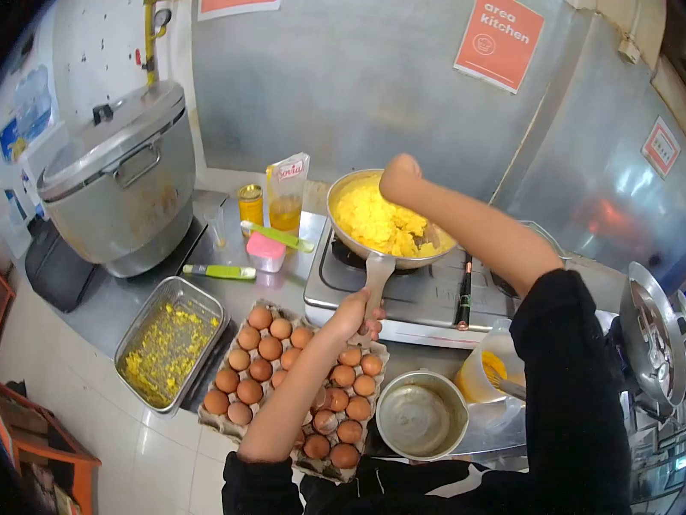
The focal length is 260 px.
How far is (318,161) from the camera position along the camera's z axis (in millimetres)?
894

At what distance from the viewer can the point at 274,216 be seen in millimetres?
678

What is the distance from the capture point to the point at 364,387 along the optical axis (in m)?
0.444

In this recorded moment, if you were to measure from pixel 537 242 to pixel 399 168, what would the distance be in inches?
8.28

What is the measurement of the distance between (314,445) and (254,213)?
575 millimetres

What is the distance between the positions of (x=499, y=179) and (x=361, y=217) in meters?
0.562

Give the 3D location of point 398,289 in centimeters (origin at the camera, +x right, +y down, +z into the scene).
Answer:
(12.2, 7.1, 56.9)

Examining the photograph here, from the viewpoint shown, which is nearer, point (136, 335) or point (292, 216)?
point (136, 335)

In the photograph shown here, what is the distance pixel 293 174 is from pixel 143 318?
0.519 metres

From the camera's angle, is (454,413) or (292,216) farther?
(292,216)

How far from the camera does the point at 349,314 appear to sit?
344mm

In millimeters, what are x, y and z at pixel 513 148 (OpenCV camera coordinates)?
(543, -361, 669)

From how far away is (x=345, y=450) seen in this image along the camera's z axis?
35.7cm

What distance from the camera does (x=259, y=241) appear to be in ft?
2.110

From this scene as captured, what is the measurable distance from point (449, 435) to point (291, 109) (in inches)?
38.25

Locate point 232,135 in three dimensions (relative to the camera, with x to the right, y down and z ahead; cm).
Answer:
(-39.9, -43.2, 80.4)

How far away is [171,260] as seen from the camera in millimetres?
693

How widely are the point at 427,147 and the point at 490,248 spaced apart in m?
0.646

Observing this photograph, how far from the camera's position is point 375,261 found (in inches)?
18.32

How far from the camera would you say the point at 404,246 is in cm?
57.8
